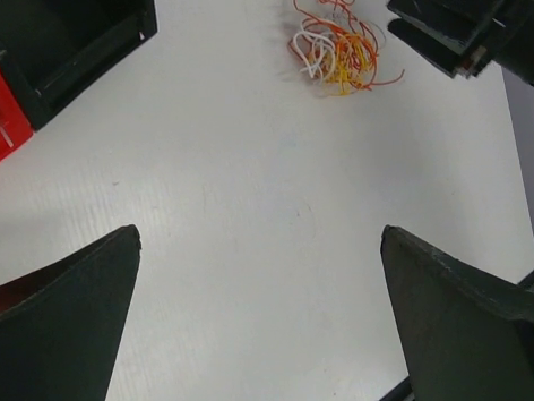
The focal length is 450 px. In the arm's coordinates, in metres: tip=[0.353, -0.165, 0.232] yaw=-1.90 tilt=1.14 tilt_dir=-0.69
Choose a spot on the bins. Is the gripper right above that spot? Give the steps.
Bins: at (144, 18)
Going straight down, the gripper lands at: (79, 239)
Error right in the image ≈ 0.023 m
Error up in the image ≈ 0.155 m
Image right, in the arm's axes = (cos(yaw), sin(yaw)) = (cos(-1.90), sin(-1.90)) = (-0.323, -0.946)
Image up, in the arm's axes = (-sin(yaw), cos(yaw)) = (0.946, -0.323)
Move = error right × image right + error up × image up = 0.023 × (-0.323, -0.946) + 0.155 × (0.946, -0.323) = (0.139, -0.072) m
Goal = tip + move = (0.353, -0.165) + (0.139, -0.072) = (0.492, -0.237) m
Distance to move = √(0.139² + (-0.072)²) = 0.157 m
Lined up (within 0.02 m)? 0.157 ≥ 0.02, so no
